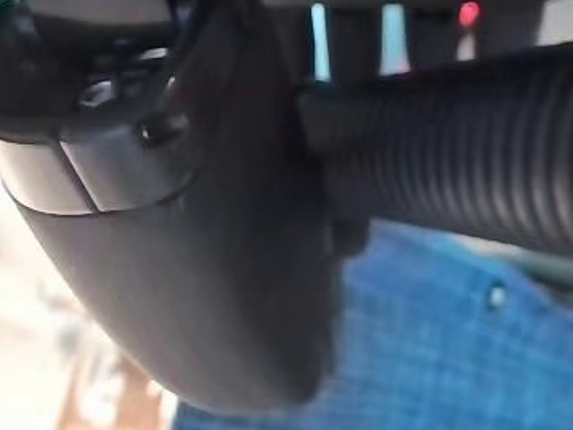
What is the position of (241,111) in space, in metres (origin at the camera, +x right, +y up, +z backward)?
(-0.006, 0.014, -0.065)

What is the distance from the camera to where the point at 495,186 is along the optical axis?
0.191 ft

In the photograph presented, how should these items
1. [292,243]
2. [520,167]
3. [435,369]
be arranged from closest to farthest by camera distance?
[520,167] → [292,243] → [435,369]

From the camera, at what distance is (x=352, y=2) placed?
0.069 meters

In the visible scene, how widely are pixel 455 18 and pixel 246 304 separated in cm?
7.1

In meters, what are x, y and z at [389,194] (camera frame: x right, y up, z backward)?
(0.016, 0.003, -0.072)

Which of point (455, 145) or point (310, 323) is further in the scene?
point (310, 323)

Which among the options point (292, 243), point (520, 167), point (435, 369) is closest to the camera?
point (520, 167)

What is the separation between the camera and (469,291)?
18.4 centimetres

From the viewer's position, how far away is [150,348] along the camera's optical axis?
0.080m

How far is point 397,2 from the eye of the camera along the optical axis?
6.7 cm

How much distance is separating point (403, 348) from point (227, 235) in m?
0.126

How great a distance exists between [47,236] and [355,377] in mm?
123

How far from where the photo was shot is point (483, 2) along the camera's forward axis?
0.064m

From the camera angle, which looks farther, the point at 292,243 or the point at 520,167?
the point at 292,243

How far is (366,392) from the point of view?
16.6 centimetres

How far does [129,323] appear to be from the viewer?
0.077 metres

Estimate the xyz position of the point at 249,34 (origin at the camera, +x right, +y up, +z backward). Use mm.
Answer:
(-5, 24, -65)

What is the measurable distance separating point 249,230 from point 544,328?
0.598 ft

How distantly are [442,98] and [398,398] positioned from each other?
0.135 meters

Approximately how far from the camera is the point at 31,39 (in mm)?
65

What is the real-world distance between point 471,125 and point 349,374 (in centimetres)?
12.4

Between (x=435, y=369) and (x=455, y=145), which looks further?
(x=435, y=369)
